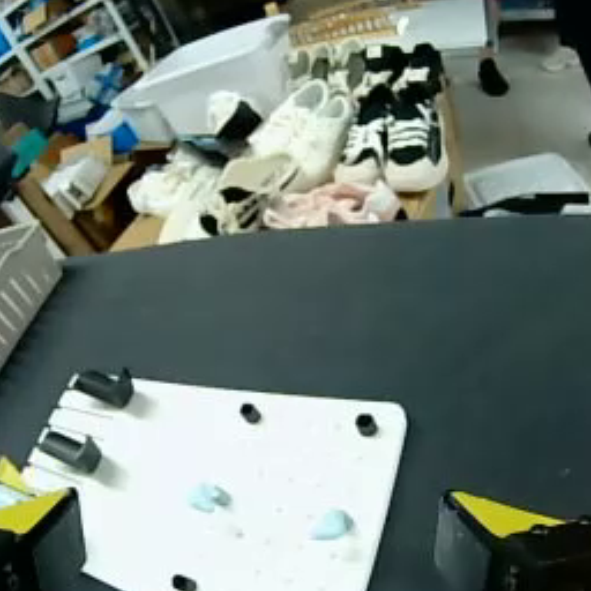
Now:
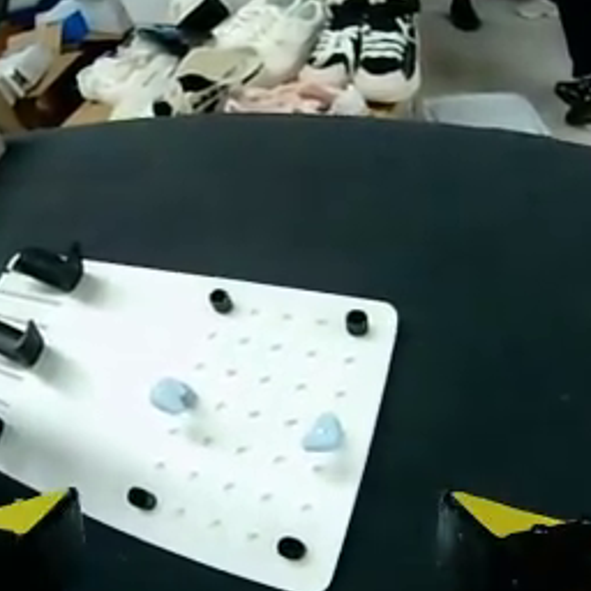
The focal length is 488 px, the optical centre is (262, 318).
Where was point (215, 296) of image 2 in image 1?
[245, 409]
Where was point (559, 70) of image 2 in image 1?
[590, 120]
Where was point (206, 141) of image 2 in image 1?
[239, 264]
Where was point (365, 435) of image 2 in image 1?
[377, 524]
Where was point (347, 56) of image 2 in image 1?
[376, 150]
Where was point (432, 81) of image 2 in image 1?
[469, 156]
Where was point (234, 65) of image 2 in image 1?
[271, 173]
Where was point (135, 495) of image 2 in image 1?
[177, 581]
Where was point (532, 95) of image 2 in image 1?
[566, 152]
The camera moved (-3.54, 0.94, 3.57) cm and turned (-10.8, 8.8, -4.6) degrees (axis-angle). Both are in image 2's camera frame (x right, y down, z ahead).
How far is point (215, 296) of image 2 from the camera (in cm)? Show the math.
Same point in image 1: (245, 409)
Lens distortion: small
With the camera's turn undone = (245, 409) rotated by (10.8, -8.8, 4.6) degrees = (166, 312)
Shift in x = 166 - 215 = -49 px
Pixels from centre = 166 - 262 = -96 px
Depth = (focal length * move right - pixels from centre * move ahead) / shift = (488 * (-3.54) - (-96) * 3.57) / (-49) = (-1727.52 - (-342.72)) / (-49) = -1384.8 / (-49) = 28.3 cm
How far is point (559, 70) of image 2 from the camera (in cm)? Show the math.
Same point in image 1: (590, 120)
Lens distortion: too large to triangulate
Depth ~ 151.6 cm
